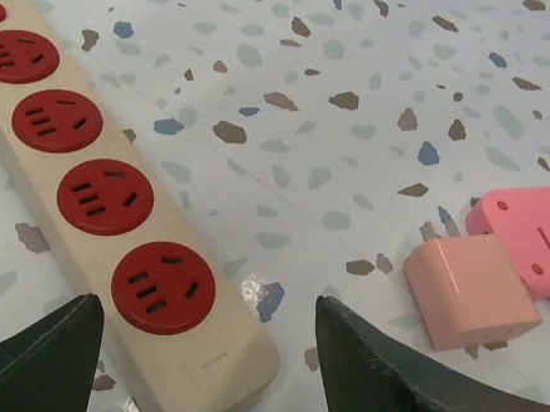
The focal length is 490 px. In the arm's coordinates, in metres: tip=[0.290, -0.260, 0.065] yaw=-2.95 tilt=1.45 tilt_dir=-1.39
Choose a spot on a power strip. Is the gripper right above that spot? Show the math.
Power strip: at (192, 353)
Going straight down, the gripper lands at: (202, 338)
Offset right in the picture ~ -0.003 m
Offset up in the picture ~ -0.006 m
Picture right, in the arm's axes = (cos(yaw), sin(yaw)) = (cos(-2.95), sin(-2.95)) = (-0.982, -0.190)
Picture up, in the arm's axes = (-sin(yaw), cos(yaw)) = (0.190, -0.982)
Move = offset right * picture right + offset up * picture up = -0.003 * (-0.982, -0.190) + (-0.006) * (0.190, -0.982) = (0.002, 0.006) m
Goal = tip + move = (0.290, -0.260) + (0.002, 0.006) = (0.292, -0.254) m
Distance to move = sqrt(0.002**2 + 0.006**2) = 0.006 m
Lined up (within 0.02 m)? 0.006 < 0.02, so yes
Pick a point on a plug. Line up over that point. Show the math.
Plug: at (472, 297)
Going straight down, the gripper lands at: (202, 338)
Offset right in the picture ~ 0.109 m
Offset up in the picture ~ 0.025 m
Picture right, in the arm's axes = (cos(yaw), sin(yaw)) = (cos(-2.95), sin(-2.95)) = (-0.982, -0.190)
Picture up, in the arm's axes = (-sin(yaw), cos(yaw)) = (0.190, -0.982)
Move = offset right * picture right + offset up * picture up = 0.109 * (-0.982, -0.190) + 0.025 * (0.190, -0.982) = (-0.102, -0.045) m
Goal = tip + move = (0.290, -0.260) + (-0.102, -0.045) = (0.188, -0.305) m
Distance to move = sqrt((-0.102)**2 + (-0.045)**2) = 0.111 m
Lined up before the move (within 0.02 m)? 0.111 >= 0.02, so no
